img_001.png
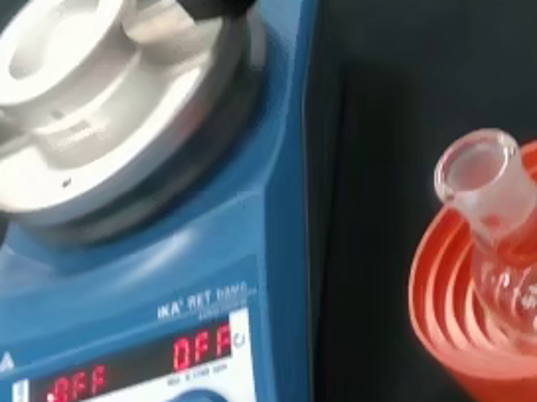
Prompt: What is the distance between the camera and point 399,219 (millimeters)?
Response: Looks like 494 millimetres.

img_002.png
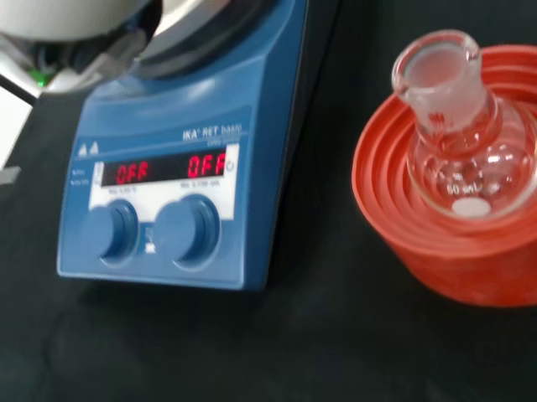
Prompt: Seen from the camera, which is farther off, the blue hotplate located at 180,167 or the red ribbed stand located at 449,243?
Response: The blue hotplate sits farther back.

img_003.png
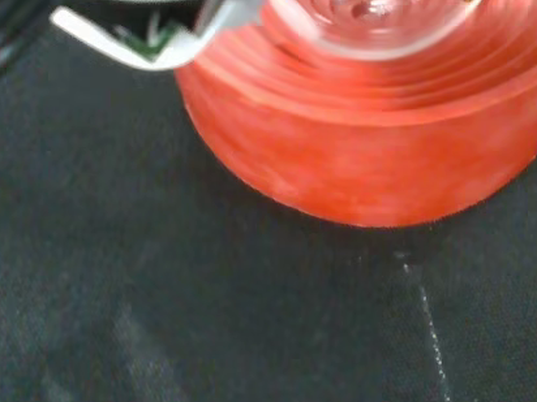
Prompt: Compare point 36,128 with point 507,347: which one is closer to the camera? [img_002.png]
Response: It's point 507,347.

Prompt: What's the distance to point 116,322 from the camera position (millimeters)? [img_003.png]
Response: 168 millimetres, roughly.

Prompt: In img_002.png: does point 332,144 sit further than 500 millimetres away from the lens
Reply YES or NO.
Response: NO

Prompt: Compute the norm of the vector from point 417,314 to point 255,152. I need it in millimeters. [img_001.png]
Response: Somewhere around 122 millimetres.

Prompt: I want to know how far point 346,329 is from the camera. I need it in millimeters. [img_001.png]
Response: Close to 472 millimetres.

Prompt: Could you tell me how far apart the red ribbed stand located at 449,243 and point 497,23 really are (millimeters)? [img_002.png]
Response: It's about 155 millimetres.

